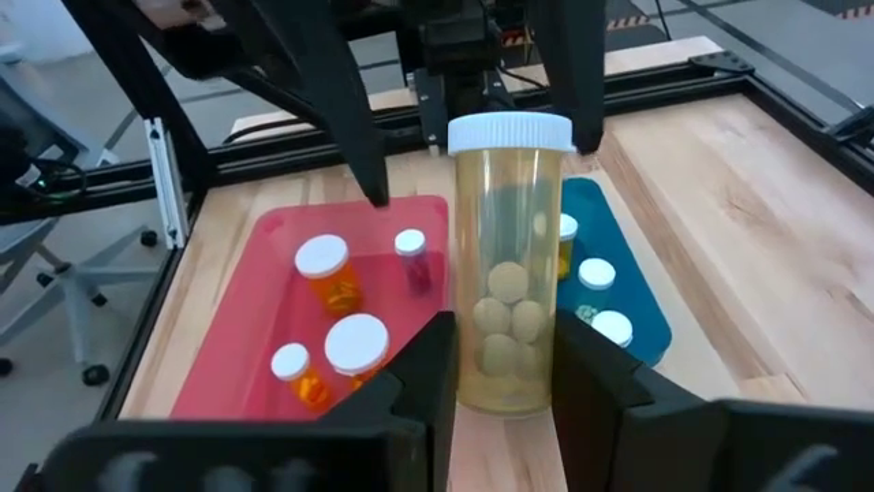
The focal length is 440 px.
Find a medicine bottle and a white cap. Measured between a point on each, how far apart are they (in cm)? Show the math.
Medicine bottle: pixel (322, 265), depth ~ 38.4 cm
White cap: pixel (501, 129), depth ~ 9.1 cm
Difference across the image ~ 11.9 cm
Depth difference = 38.4 - 9.1 = 29.3 cm
Distance = sqrt(difference across the image**2 + depth difference**2) = sqrt(11.9**2 + 29.3**2) = 31.6 cm
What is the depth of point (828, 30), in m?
2.484
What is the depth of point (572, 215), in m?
0.436
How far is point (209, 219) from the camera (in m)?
0.554
